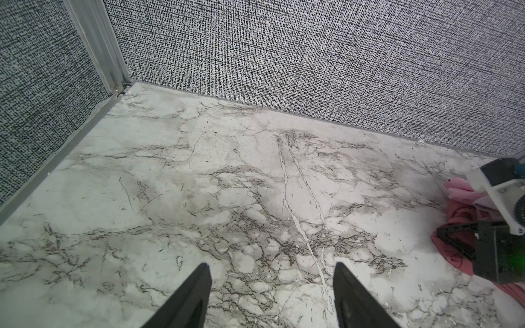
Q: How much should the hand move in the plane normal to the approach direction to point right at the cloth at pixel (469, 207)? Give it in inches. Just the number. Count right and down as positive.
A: [14.7, 4.9]
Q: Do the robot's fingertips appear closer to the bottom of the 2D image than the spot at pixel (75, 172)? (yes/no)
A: yes
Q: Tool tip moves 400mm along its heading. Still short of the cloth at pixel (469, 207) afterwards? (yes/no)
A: no
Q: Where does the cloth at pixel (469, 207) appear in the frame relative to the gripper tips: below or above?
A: above
